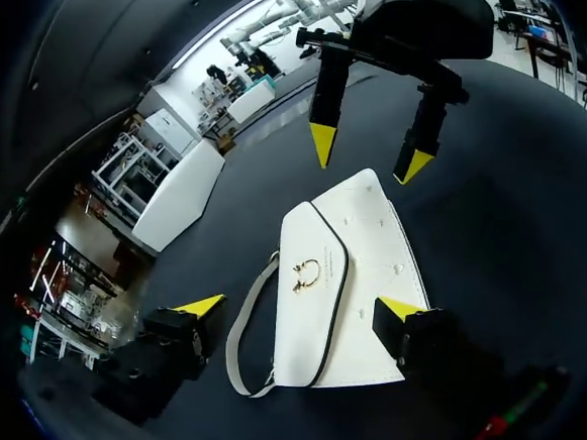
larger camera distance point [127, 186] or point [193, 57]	point [193, 57]
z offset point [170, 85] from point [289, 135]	2930 mm
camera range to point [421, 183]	240 mm
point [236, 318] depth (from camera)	287 mm
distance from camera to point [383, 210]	181 mm
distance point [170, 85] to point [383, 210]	5402 mm
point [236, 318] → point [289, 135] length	525 mm
